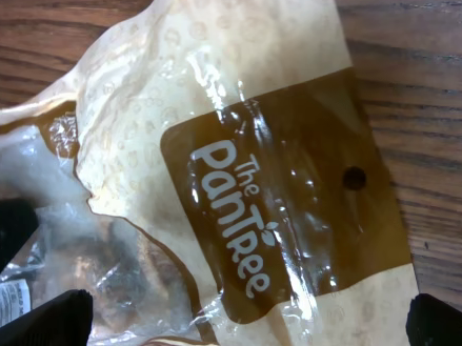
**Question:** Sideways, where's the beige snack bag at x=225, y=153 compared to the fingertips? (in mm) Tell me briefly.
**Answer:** About 9 mm to the left, I think.

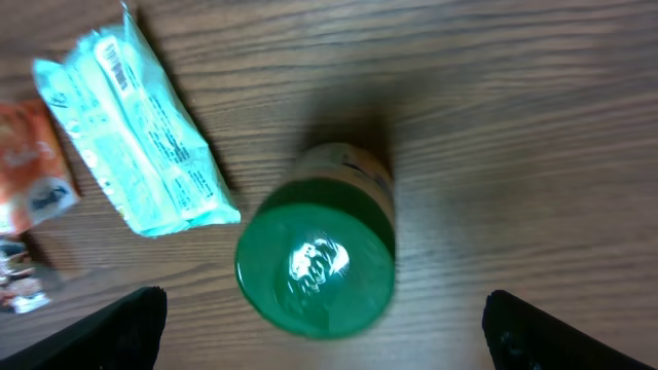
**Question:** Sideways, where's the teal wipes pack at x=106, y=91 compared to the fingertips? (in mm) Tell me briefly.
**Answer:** About 123 mm to the left, I think.

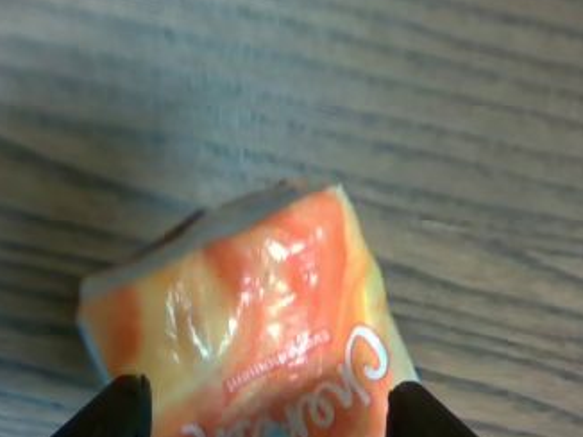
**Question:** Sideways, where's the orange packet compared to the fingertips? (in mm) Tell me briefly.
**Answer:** About 2 mm to the right, I think.

